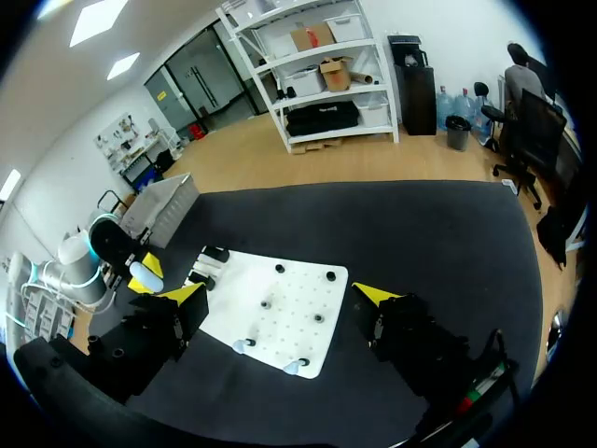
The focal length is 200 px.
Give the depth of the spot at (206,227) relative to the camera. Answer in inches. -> 18.1 inches
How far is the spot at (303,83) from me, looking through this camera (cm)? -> 140.0 centimeters
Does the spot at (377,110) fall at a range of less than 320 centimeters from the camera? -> Yep
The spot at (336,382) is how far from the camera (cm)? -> 16.9 centimeters
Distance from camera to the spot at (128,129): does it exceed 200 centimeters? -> Yep
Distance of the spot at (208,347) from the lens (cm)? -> 25.1 centimeters
